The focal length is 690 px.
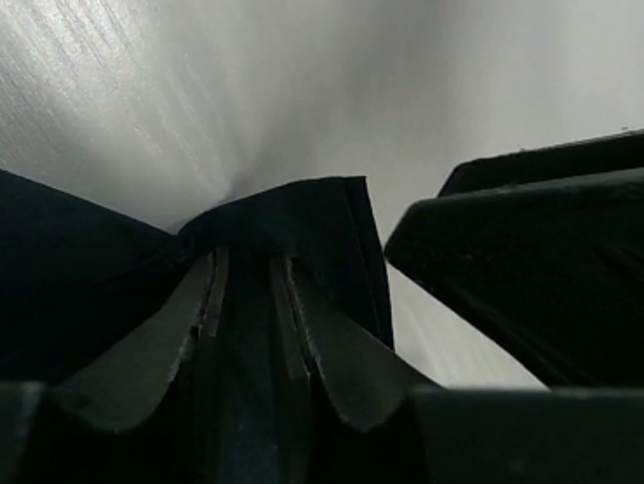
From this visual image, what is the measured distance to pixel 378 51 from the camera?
0.563ft

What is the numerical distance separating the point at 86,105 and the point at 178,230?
0.03 metres

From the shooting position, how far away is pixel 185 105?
0.458 feet

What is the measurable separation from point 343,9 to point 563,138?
0.11m

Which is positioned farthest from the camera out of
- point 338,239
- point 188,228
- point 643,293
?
point 338,239

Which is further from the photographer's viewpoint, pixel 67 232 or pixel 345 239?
pixel 345 239

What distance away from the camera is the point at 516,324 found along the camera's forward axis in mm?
120

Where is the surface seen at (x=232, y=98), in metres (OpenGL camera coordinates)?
(-0.020, 0.031, -0.147)

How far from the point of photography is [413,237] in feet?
0.41

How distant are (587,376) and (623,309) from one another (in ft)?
0.04

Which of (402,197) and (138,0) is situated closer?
(138,0)

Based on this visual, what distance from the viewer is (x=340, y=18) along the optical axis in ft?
0.53

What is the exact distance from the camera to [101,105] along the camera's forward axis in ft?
0.42

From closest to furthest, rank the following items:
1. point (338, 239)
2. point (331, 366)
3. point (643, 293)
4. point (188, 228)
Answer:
point (331, 366) → point (643, 293) → point (188, 228) → point (338, 239)

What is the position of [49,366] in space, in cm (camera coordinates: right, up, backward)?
(-5.0, -2.3, -12.3)

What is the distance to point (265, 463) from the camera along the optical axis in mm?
156

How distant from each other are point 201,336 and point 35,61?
0.06m

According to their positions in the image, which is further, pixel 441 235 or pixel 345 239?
pixel 345 239

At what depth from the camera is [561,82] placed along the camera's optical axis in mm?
227

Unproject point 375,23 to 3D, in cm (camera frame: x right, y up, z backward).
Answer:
(1.3, 5.5, -16.9)

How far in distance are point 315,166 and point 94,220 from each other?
0.06 meters

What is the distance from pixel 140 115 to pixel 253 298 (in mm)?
46

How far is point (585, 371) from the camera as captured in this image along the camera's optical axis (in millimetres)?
117
